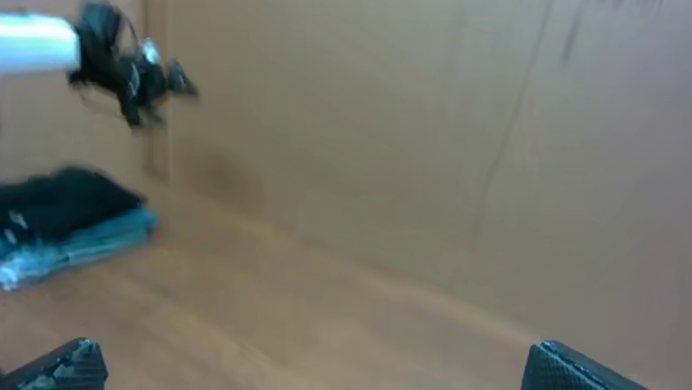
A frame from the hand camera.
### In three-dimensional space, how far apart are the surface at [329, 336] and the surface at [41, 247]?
About 53.8 cm, straight-line.

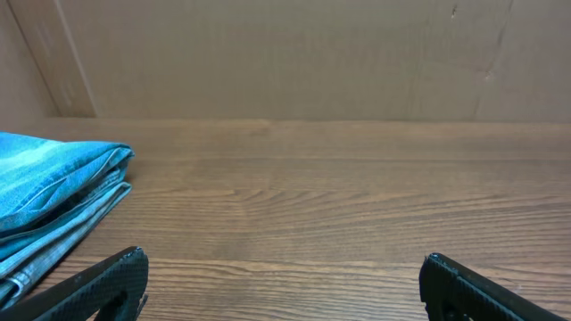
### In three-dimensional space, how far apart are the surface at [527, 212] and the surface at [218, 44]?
About 55.6 cm, straight-line.

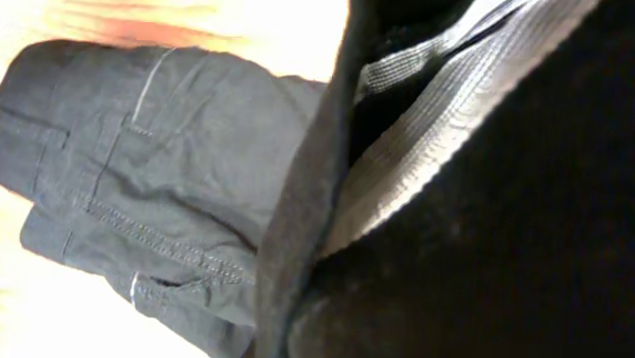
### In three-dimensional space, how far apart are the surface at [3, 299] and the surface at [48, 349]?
About 6.1 cm, straight-line.

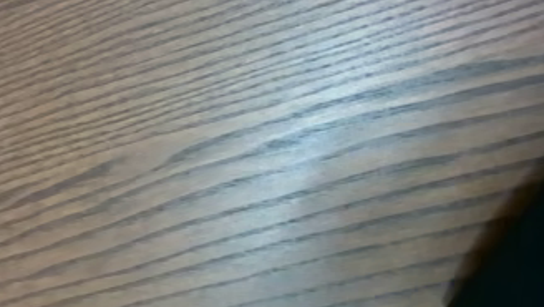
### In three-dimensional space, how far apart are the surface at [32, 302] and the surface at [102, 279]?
About 4.6 cm, straight-line.

